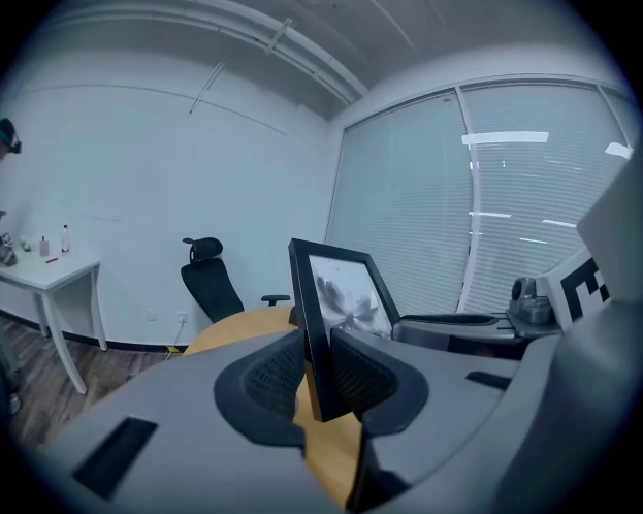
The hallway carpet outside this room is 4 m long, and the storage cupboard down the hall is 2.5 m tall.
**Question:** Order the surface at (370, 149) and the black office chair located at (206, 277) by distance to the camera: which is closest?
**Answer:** The black office chair located at (206, 277).

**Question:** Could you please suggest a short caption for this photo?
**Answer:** Robot gripper view of an office room

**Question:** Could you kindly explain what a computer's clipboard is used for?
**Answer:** It temporarily stores copied or cut content so that it can be pasted elsewhere.

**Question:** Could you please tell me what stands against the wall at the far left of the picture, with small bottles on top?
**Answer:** It is a white table.

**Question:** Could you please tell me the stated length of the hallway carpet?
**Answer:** The hallway carpet is stated to be 4 m long.

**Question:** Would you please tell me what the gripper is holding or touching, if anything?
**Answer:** A black picture frame

